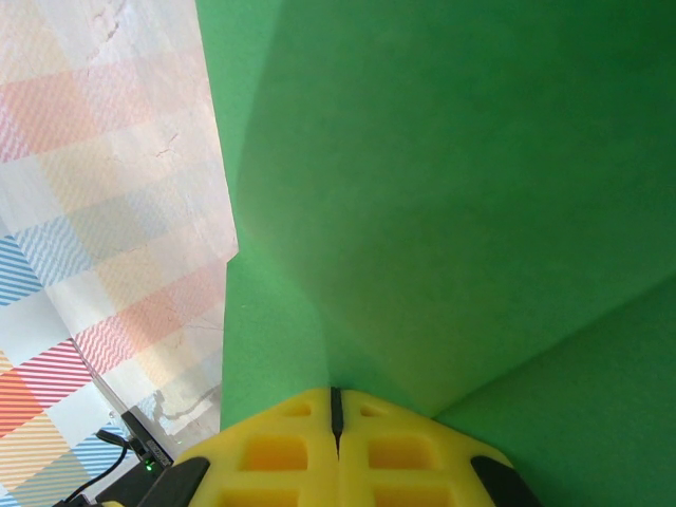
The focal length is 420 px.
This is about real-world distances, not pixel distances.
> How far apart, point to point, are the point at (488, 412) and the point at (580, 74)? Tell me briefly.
My estimate is 0.052 meters.
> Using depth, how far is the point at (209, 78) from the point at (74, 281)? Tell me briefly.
Looks like 0.293 meters.
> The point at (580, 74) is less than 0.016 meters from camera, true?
No.
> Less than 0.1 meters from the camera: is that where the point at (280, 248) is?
Yes.
